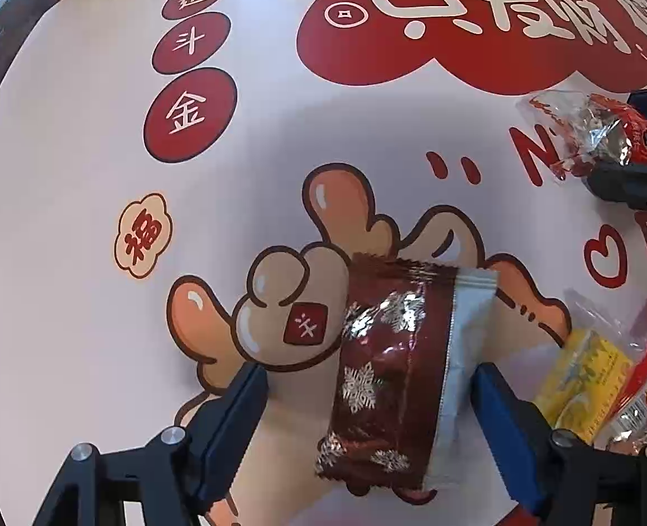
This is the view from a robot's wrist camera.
nearer item, the spot at pixel [358, 169] vs the spot at pixel [553, 389]: spot at pixel [553, 389]
the spot at pixel [340, 284] vs the spot at pixel [434, 383] farther: spot at pixel [340, 284]
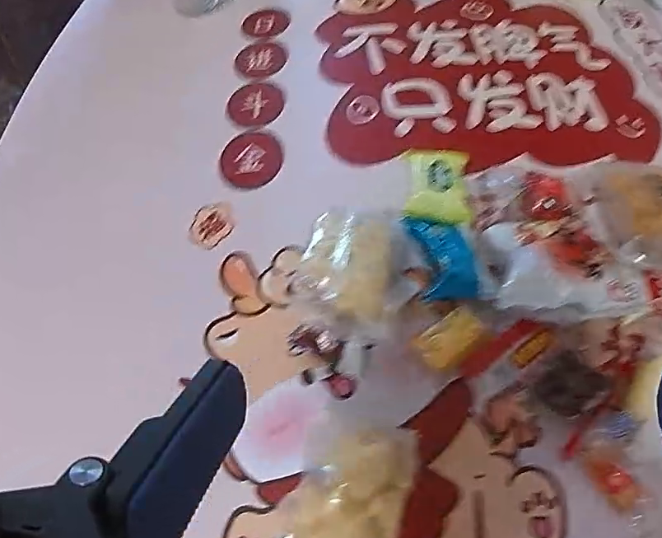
nearer item, the spot at pixel [77, 226] vs the spot at pixel [436, 259]: spot at pixel [436, 259]
the spot at pixel [403, 378] vs the spot at pixel [188, 265] farther: spot at pixel [188, 265]
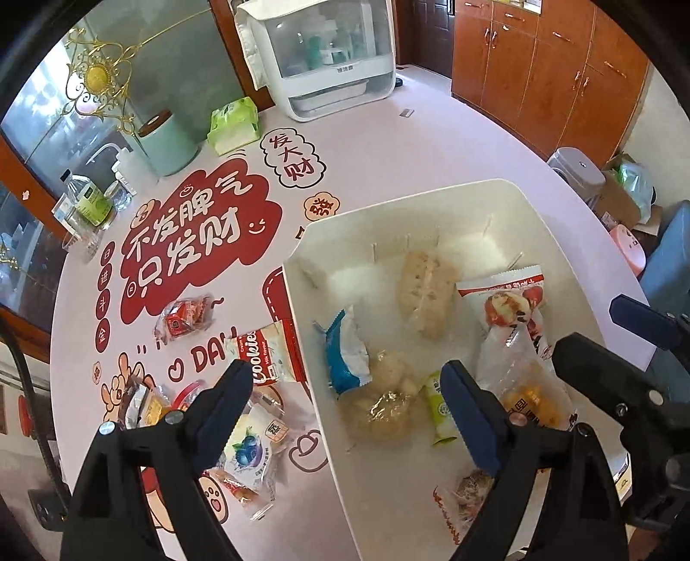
nearer item, the spot at pixel [353, 348] vs the spot at pixel [377, 96]: spot at pixel [353, 348]
the spot at pixel [255, 165] vs the spot at pixel [210, 487] farther: spot at pixel [255, 165]
